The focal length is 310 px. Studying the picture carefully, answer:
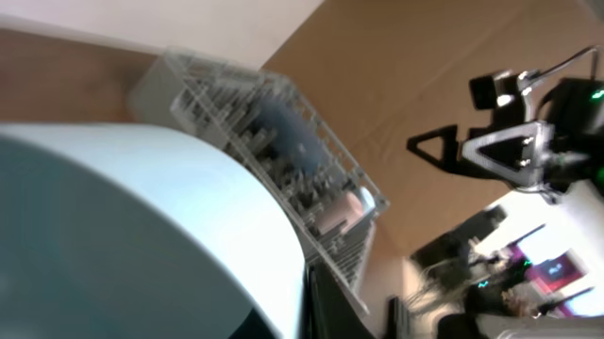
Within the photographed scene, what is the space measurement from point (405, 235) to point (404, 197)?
13.8 centimetres

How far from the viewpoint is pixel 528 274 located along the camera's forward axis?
2.043 meters

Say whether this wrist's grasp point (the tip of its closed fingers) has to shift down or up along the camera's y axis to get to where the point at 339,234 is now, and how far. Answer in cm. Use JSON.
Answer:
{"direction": "down", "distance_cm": 9.0}

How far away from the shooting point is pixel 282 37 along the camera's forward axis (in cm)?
97.9

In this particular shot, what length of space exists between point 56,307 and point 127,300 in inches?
0.93

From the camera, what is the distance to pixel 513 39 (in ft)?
2.719

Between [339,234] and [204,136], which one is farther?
[339,234]

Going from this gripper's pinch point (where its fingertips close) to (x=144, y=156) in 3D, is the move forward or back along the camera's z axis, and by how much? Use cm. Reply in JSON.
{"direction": "back", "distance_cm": 2.6}

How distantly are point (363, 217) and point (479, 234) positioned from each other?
3083mm

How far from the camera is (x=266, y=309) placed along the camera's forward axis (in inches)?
2.38

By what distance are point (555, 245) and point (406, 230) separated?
94.21 inches

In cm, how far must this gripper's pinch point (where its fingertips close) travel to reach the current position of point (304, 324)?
2.4

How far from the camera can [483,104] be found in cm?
35.4

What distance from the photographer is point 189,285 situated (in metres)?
0.122

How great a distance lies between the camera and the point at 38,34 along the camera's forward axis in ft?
1.339

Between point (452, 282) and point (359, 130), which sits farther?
point (452, 282)

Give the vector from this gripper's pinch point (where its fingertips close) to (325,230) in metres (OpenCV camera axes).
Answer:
(0.041, 0.084, 0.503)

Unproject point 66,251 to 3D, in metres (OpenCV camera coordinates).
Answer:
(-0.090, 0.031, 0.115)

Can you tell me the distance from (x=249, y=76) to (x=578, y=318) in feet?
2.395

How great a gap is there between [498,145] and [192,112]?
0.381m

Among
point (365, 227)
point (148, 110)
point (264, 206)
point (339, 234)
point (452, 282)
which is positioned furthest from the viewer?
point (452, 282)

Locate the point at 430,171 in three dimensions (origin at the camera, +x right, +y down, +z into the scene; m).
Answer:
(0.402, 0.006, 0.974)

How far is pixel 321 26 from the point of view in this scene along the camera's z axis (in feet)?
3.172

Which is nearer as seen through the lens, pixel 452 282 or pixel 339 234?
pixel 339 234

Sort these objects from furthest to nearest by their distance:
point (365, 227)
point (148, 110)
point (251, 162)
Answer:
point (365, 227), point (148, 110), point (251, 162)

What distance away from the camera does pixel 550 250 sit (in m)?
2.576

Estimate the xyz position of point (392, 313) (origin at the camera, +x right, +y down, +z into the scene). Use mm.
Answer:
(194, 317, 673)
